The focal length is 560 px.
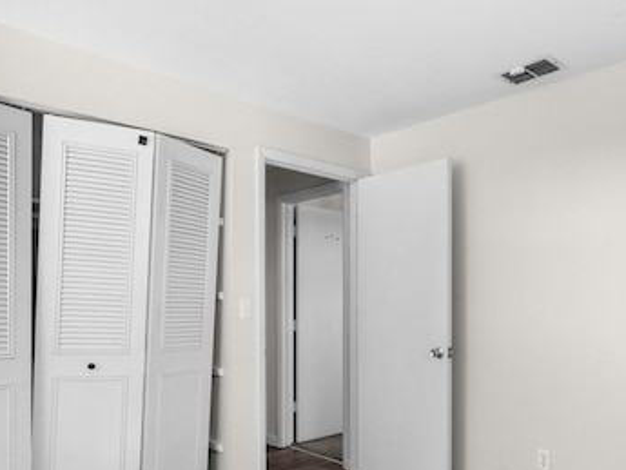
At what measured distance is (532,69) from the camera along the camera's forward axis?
279cm

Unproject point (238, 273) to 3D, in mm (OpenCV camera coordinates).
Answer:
(-416, 232, 3318)

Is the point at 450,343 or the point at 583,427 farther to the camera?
the point at 450,343

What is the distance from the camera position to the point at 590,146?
2756 mm

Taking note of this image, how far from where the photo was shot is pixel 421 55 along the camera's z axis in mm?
2714

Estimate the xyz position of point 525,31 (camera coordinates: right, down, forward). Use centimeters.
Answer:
(94, -89, 244)

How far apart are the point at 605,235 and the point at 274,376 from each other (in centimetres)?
306

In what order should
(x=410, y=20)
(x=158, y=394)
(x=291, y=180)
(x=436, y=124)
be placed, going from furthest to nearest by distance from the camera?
1. (x=291, y=180)
2. (x=436, y=124)
3. (x=158, y=394)
4. (x=410, y=20)

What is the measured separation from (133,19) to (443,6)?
1290mm

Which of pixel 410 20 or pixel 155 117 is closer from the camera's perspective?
pixel 410 20

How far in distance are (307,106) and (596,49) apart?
64.4 inches

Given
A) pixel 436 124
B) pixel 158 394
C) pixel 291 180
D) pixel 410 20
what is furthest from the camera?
pixel 291 180

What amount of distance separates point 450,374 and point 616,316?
1.00m

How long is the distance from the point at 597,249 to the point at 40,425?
9.10ft

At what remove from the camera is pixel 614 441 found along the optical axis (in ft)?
8.20

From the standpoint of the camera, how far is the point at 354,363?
3.84 metres

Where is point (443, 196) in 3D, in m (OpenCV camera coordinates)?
(0.78, -0.22, 3.27)

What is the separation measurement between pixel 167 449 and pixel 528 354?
199 cm

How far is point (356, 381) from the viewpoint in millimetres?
3821

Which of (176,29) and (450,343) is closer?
(176,29)

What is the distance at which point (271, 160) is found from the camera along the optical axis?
139 inches

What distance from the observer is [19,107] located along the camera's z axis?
2740mm

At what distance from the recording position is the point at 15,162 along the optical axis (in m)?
2.61
